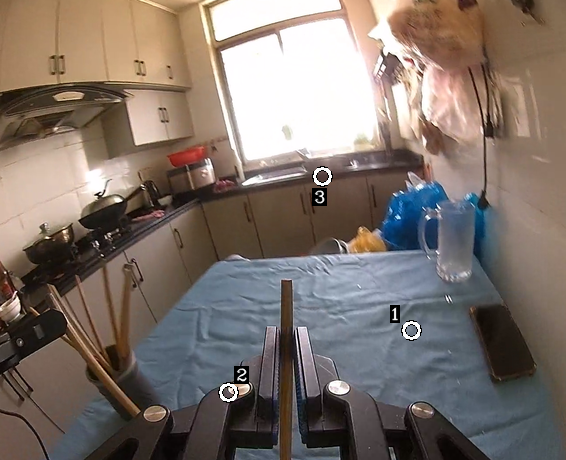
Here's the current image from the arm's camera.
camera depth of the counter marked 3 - 155 cm
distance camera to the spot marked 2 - 7 cm
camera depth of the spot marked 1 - 38 cm
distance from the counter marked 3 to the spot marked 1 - 126 cm
